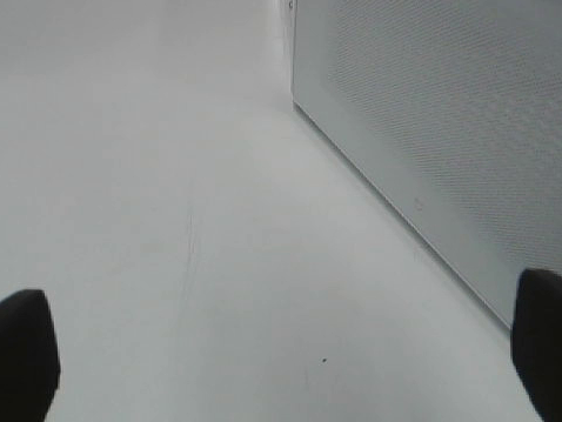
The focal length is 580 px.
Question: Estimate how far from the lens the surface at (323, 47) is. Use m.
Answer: About 0.458 m from the camera.

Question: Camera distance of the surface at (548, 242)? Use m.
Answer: Its depth is about 0.332 m.

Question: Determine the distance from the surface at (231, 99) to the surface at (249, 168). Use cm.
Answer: I get 9.6 cm.

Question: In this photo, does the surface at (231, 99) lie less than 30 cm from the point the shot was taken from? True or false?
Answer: false

